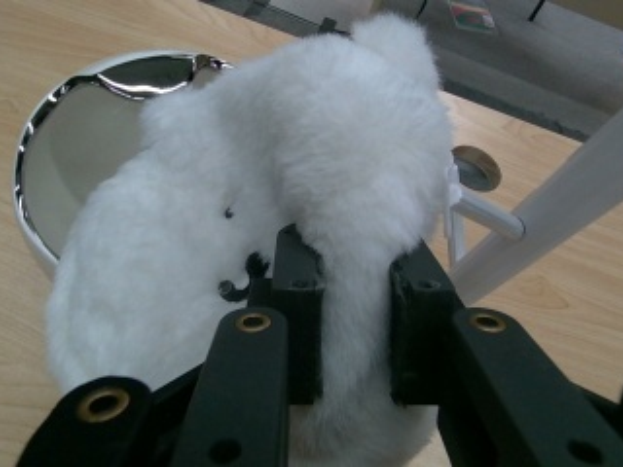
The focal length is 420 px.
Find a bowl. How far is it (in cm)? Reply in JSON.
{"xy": [80, 131], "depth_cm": 19.4}
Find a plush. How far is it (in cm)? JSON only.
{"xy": [337, 141], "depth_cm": 9.5}
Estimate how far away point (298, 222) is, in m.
0.097
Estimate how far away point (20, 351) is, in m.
0.223
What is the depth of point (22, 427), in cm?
20.7
